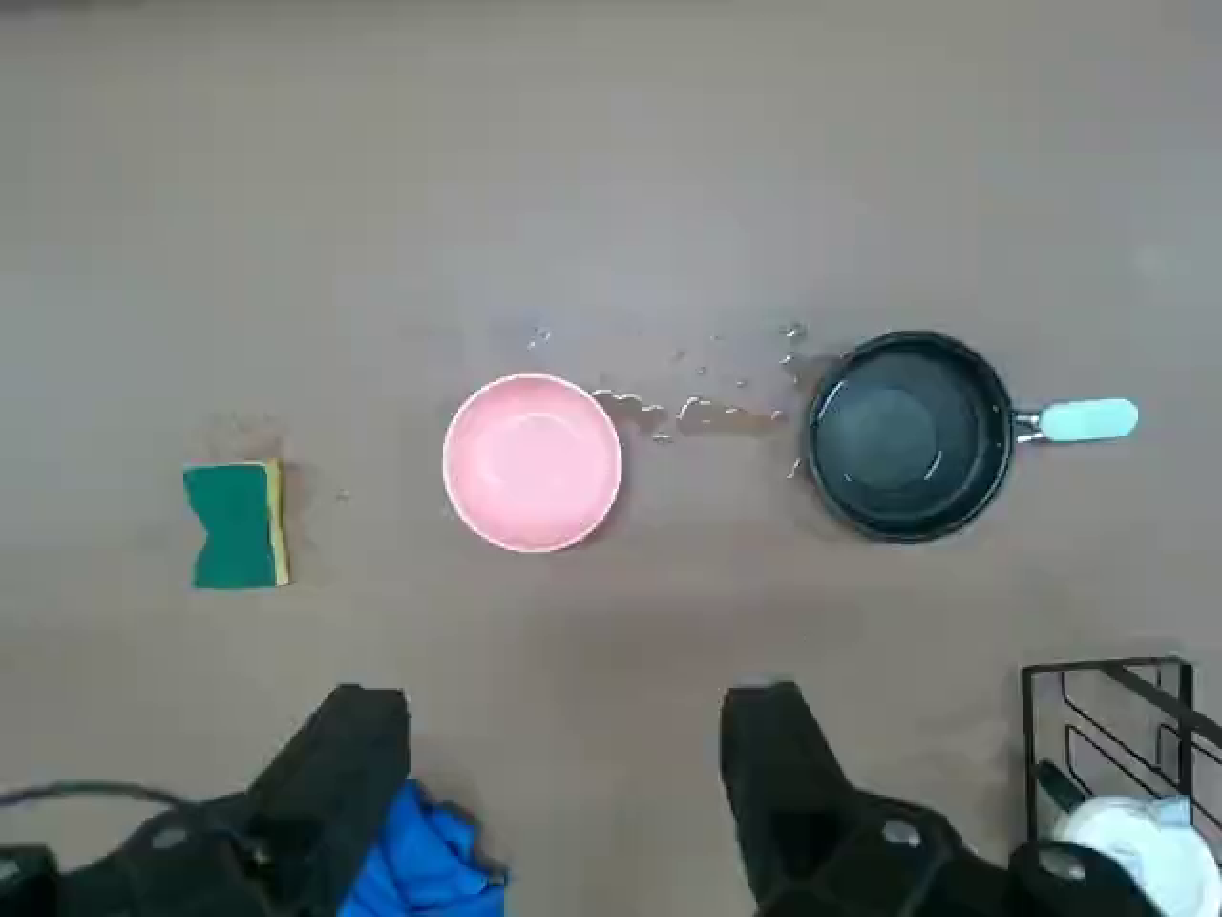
Which item is narrower across in real life, the sponge or the pink bowl @ 531,463?
Answer:
sponge
The pink bowl @ 531,463 is fixed in place; which horizontal direction should the pan @ 913,434 be shifted to reach it?
Answer:
left
When the pink bowl @ 531,463 is moved to the handle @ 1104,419, does it go right or left in the photo?
Answer:
right
As the image shows it, is the handle left or right of the sponge?
Answer:
right
